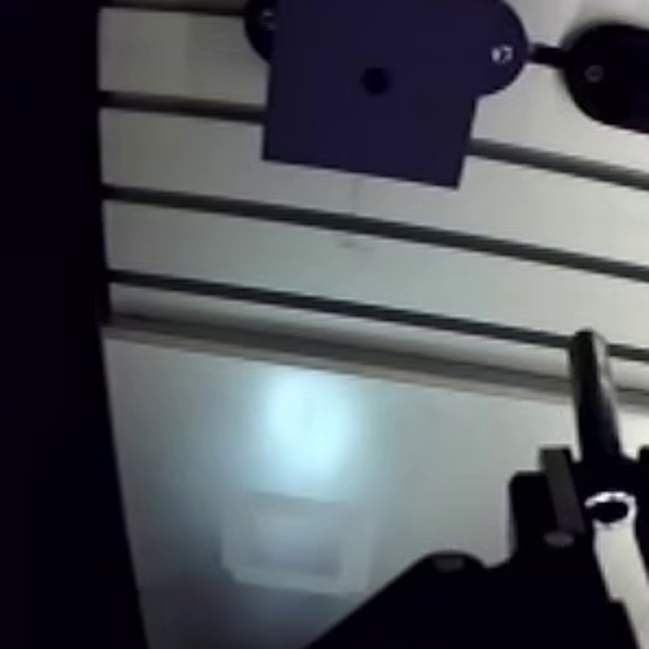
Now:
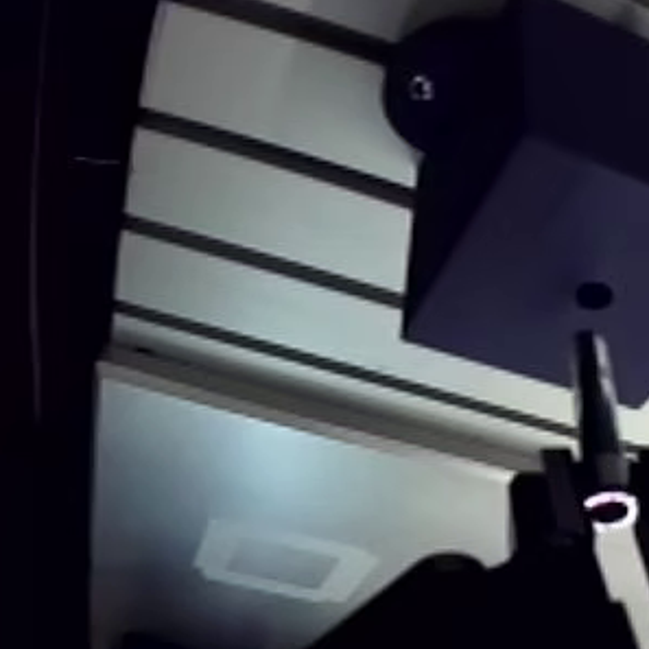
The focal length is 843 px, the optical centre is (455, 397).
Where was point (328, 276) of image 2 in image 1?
[259, 211]
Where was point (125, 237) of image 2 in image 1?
[107, 206]
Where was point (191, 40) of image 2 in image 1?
[124, 32]
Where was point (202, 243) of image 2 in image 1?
[162, 201]
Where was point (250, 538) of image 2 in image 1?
[262, 518]
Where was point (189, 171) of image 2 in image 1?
[140, 136]
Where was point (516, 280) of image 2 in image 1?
[316, 82]
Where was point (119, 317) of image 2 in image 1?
[114, 287]
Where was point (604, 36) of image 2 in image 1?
out of view
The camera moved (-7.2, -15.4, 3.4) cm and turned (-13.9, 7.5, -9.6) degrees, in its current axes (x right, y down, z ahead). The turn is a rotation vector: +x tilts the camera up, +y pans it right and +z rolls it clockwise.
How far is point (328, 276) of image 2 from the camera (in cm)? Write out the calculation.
In image 1: (259, 211)
Lens distortion: too large to triangulate
Depth ≈ 31.1 cm
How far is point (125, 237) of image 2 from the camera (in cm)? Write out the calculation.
In image 1: (107, 206)
Lens distortion: too large to triangulate
Depth ≈ 28.9 cm
